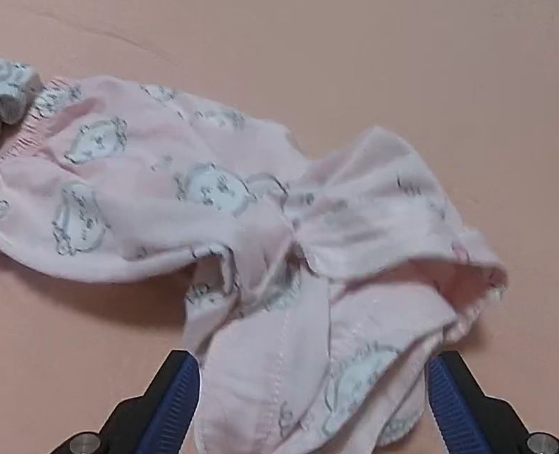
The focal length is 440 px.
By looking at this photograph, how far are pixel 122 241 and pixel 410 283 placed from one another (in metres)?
0.145

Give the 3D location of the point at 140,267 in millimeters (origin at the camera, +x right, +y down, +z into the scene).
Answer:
(-69, 20, 208)

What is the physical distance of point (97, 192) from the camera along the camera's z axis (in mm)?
223

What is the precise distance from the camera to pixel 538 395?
0.215 m

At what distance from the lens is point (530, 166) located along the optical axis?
1.069 ft

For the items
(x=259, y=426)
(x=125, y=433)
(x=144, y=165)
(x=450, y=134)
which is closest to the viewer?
(x=125, y=433)

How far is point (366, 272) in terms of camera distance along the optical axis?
0.199 metres

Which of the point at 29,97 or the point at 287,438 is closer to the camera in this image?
the point at 287,438

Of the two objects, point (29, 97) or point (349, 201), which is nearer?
point (349, 201)

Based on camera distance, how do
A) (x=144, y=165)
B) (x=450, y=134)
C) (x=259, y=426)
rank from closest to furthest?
(x=259, y=426) < (x=144, y=165) < (x=450, y=134)

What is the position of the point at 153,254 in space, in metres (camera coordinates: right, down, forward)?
(-0.062, 0.013, 0.207)

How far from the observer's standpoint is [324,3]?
0.466 m

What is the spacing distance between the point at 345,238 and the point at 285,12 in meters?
0.346

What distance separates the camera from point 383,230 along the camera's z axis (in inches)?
8.19

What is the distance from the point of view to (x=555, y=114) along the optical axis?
0.373 m

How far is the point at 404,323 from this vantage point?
187 millimetres

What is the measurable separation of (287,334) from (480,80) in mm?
349

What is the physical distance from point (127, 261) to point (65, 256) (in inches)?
1.60

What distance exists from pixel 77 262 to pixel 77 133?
97 millimetres

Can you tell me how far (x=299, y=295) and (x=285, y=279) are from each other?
0.011m

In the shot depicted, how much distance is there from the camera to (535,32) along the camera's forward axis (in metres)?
0.479

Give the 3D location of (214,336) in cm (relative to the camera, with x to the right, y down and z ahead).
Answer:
(-3.1, 5.1, 19.9)

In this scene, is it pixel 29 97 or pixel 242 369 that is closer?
pixel 242 369
